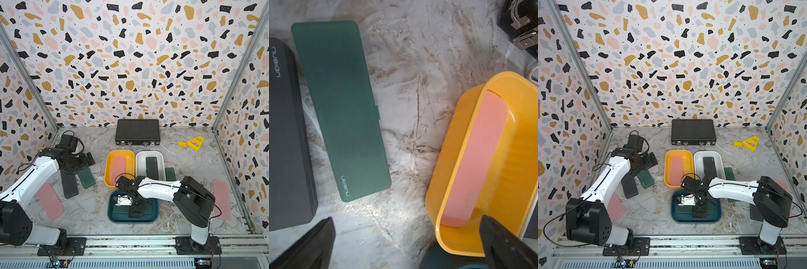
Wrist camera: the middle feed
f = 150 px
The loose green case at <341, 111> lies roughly 14.0 cm from the fingertips.
